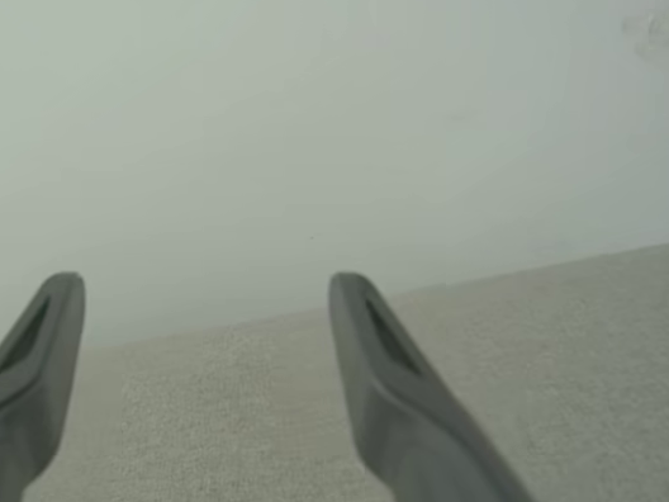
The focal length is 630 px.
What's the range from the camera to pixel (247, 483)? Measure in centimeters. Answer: Close to 31.2 centimeters.
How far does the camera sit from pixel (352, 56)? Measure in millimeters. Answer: Roughly 584 millimeters from the viewpoint.
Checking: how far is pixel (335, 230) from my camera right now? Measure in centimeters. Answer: Estimated at 64.7 centimeters.
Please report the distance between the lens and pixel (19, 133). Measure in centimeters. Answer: That's 57.6 centimeters.
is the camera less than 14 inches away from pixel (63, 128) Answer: no
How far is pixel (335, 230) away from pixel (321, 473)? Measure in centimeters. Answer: ~35.9 centimeters
